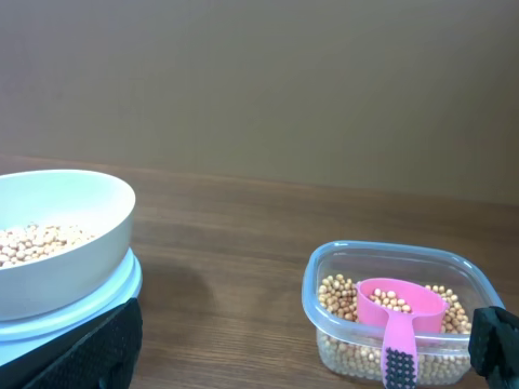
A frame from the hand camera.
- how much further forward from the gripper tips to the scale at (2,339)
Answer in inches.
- 4.6 inches
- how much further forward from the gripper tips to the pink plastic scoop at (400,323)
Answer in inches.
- 4.6 inches
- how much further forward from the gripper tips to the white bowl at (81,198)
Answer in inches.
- 10.0 inches
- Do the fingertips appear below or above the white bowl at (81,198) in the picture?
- below
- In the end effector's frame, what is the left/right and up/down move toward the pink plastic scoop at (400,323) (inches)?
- 2.4 inches right / 4.6 inches down
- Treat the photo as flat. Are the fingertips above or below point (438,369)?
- above
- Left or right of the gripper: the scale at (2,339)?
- left
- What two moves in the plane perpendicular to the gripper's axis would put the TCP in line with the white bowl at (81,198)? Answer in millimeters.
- 241 millimeters left / 83 millimeters down
